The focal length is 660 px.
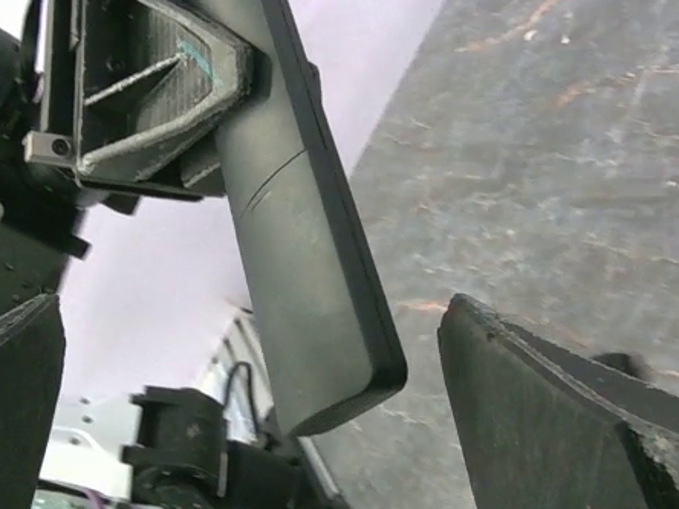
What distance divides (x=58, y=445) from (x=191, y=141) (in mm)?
355

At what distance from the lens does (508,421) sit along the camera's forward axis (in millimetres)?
114

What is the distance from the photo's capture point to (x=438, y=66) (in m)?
0.662

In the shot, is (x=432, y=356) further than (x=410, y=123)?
No

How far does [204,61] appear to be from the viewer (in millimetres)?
176

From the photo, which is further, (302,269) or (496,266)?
(496,266)

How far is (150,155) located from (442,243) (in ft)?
1.194

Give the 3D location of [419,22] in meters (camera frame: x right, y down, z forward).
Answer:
(0.093, -0.274, 0.785)

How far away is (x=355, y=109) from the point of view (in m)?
0.789

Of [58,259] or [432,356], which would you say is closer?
[58,259]

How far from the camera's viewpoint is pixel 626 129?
422 millimetres

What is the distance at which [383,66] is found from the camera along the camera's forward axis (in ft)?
2.572

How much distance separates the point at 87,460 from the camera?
1.510 feet

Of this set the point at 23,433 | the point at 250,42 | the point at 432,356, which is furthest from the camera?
the point at 432,356

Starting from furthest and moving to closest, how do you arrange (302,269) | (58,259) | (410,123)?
(410,123)
(58,259)
(302,269)

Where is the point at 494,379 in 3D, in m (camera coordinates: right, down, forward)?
(0.026, 0.022, 0.120)

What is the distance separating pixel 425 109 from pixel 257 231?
0.512m

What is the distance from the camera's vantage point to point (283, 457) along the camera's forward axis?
0.561 meters

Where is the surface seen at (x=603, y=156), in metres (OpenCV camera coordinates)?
(0.161, -0.061, 0.429)

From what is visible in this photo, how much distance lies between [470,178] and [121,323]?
46.0cm

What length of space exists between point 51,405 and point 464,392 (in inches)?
3.34

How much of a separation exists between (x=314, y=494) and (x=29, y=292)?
0.957 ft

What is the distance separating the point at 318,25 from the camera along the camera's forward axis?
745mm
